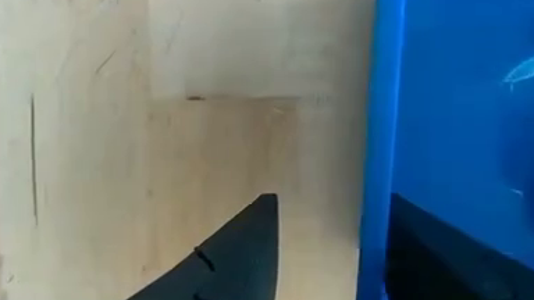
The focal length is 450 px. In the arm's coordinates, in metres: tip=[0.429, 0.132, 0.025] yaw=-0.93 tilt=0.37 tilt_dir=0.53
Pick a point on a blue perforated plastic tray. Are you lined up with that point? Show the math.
Blue perforated plastic tray: at (463, 75)
Going straight down, the gripper lands at: (323, 202)
Error right in the image ≈ 0.043 m
Error up in the image ≈ 0.040 m
Image right, in the arm's axes = (cos(yaw), sin(yaw)) = (cos(-0.93), sin(-0.93)) = (0.598, -0.802)
Image up, in the arm's axes = (-sin(yaw), cos(yaw)) = (0.802, 0.598)
Move = error right · image right + error up · image up = 0.043 · (0.598, -0.802) + 0.040 · (0.802, 0.598) = (0.058, -0.011) m
New position = tip + move = (0.429, 0.132) + (0.058, -0.011) = (0.487, 0.121) m
Length of the move = √(0.058² + (-0.011)²) = 0.059 m
Lined up (within 0.02 m)? 0.059 ≥ 0.02, so no
